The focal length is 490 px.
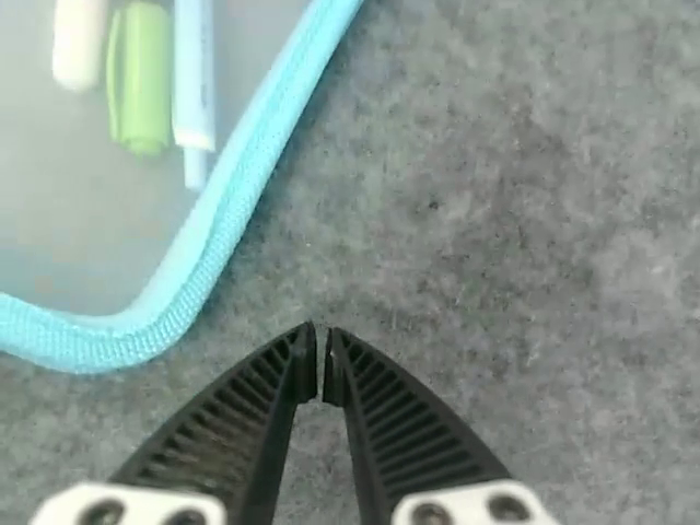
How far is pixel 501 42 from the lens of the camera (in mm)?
174

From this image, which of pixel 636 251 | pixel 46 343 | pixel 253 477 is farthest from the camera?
pixel 636 251

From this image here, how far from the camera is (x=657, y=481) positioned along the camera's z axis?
0.16 m

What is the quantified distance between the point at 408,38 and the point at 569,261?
92 mm

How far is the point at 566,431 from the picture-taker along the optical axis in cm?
15.5

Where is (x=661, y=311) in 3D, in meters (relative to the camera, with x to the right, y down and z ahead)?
(0.102, 0.016, 0.168)

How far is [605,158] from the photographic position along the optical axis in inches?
6.83

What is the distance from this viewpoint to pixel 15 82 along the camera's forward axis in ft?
0.46

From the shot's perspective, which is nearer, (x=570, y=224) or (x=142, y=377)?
(x=142, y=377)

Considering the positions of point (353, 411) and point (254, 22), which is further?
point (254, 22)

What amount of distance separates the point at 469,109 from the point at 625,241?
2.74 inches

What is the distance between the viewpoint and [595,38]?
18.1cm

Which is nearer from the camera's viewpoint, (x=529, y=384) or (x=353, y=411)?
(x=353, y=411)

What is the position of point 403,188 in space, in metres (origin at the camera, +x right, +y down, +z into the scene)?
(0.014, -0.024, 0.158)

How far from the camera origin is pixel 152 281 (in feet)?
0.44

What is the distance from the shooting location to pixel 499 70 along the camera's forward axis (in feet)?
0.56

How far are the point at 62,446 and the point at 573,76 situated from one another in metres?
0.20

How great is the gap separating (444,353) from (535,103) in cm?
9.3

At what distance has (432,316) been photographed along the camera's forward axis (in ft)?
0.50

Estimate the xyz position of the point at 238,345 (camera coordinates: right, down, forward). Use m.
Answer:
(-0.035, 0.023, 0.141)

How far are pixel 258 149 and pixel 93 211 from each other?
0.163ft

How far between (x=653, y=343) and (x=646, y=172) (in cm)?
6.0

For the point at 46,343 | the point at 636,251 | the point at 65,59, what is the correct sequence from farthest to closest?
the point at 636,251
the point at 65,59
the point at 46,343
